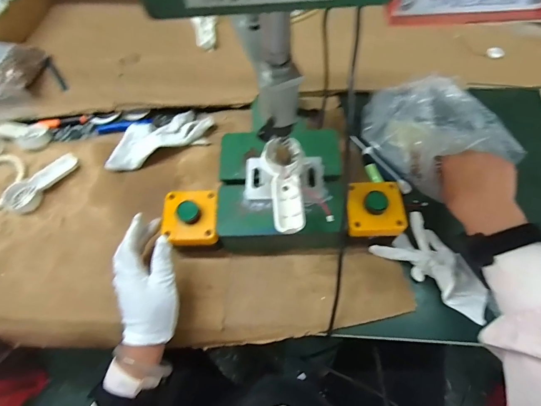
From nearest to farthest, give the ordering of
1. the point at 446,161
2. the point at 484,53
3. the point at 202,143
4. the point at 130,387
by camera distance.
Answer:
1. the point at 130,387
2. the point at 446,161
3. the point at 202,143
4. the point at 484,53

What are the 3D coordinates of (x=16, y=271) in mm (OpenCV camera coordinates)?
(-347, 94, 465)

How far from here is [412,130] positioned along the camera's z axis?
0.505m

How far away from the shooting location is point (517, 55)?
0.582 m

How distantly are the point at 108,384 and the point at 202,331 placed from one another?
0.111 meters

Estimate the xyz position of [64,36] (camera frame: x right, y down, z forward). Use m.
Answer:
(-0.419, -0.339, 0.689)

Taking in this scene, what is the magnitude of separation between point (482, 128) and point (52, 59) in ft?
2.401

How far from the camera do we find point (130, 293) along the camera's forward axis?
0.385 meters

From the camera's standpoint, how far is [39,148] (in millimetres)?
532

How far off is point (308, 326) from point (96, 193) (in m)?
0.358

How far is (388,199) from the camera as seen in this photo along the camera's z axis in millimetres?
410

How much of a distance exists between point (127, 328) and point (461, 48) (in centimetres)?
70.2

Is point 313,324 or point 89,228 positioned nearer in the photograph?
point 313,324

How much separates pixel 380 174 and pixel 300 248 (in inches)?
6.19

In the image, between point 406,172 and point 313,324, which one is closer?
point 313,324

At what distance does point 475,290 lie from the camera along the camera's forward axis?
401mm

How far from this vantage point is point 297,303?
419mm

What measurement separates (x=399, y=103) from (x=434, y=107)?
54 mm

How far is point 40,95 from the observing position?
1.888 ft

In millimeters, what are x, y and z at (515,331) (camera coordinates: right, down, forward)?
(223, 117, 295)

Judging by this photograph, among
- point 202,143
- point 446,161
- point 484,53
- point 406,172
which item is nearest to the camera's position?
point 446,161

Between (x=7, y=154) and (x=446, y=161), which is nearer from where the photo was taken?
(x=446, y=161)

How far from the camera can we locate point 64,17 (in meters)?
0.707
